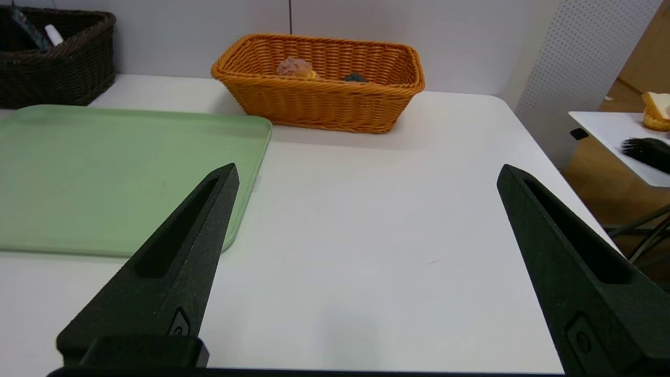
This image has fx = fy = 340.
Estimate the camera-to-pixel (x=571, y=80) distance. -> about 1357 mm
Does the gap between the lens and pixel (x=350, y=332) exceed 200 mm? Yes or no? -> yes
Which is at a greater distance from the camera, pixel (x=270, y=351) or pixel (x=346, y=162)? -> pixel (x=346, y=162)
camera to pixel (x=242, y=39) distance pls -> about 562 mm
